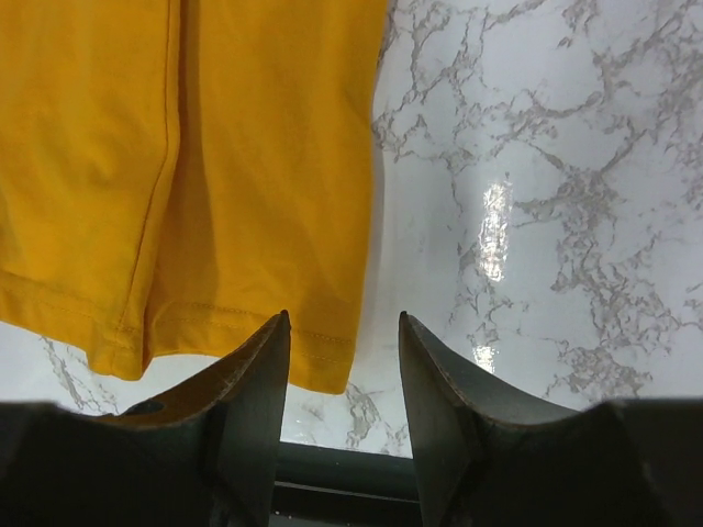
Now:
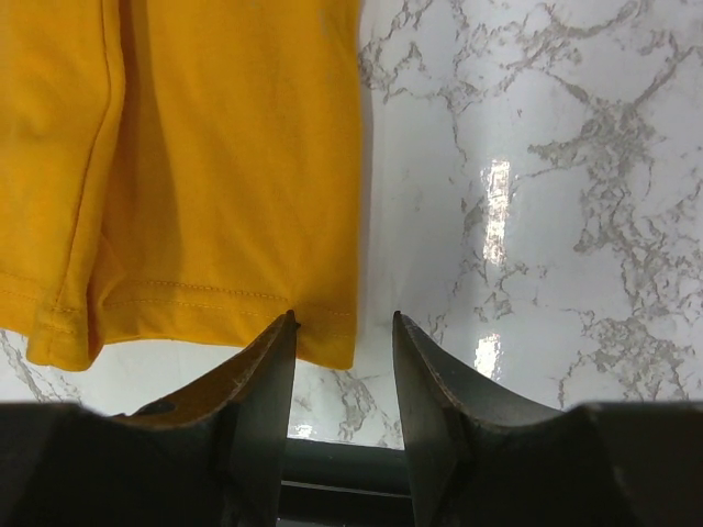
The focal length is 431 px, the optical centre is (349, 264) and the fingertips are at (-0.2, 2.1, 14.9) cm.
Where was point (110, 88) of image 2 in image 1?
[167, 145]
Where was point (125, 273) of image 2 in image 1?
[174, 299]
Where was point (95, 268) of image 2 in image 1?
[150, 294]
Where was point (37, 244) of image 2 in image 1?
[102, 273]
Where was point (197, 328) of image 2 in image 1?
[225, 345]
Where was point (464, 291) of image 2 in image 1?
[458, 321]
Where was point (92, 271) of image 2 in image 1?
[148, 297]
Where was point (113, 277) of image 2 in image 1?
[164, 302]
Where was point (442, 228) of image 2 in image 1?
[441, 267]
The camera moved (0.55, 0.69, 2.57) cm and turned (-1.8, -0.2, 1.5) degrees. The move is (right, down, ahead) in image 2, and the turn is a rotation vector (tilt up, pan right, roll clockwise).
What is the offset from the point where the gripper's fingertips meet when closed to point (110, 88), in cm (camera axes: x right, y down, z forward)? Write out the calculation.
Same point in image 1: (167, 145)
Lens distortion: small
Corrected for the turn = (167, 145) rotated by (1.8, 0.2, -1.5) degrees = (164, 135)
Shift in x = 164 - 110 = 54 px
Pixels from centre = 164 - 349 = -185 px
Depth = (focal length * move right - pixels from centre * move ahead) / shift = (431 * 0.55 - (-185) * 2.57) / 54 = (237.05 - (-475.45)) / 54 = 712.5 / 54 = 13.2 cm
Right of the camera = (x - centre x) * depth / focal length = (110 - 349) * 13.2 / 431 = -7.3 cm
Down from the camera = (y - centre y) * depth / focal length = (88 - 264) * 13.2 / 431 = -5.4 cm
From the fingertips = (right, down, depth) - fingertips = (-7.3, -5.4, 13.2) - (-0.2, 2.1, 14.9) = (-7.1, -7.5, -1.7) cm
If I closed now, would that point be between the fingertips? no
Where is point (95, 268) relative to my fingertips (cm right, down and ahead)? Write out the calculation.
Same point in image 1: (150, 294)
Lens distortion: small
Corrected for the turn = (150, 294) rotated by (1.8, 0.2, -1.5) degrees = (153, 286)
Shift in x = 153 - 95 = 58 px
Pixels from centre = 153 - 349 = -196 px
Depth = (focal length * move right - pixels from centre * move ahead) / shift = (431 * 0.55 - (-196) * 2.57) / 58 = (237.05 - (-503.72)) / 58 = 740.77 / 58 = 12.8 cm
Right of the camera = (x - centre x) * depth / focal length = (95 - 349) * 12.8 / 431 = -7.5 cm
Down from the camera = (y - centre y) * depth / focal length = (268 - 264) * 12.8 / 431 = 0.1 cm
From the fingertips = (right, down, depth) - fingertips = (-7.5, 0.1, 12.8) - (-0.2, 2.1, 14.9) = (-7.3, -2.0, -2.1) cm
If I closed now, would that point be between the fingertips? no
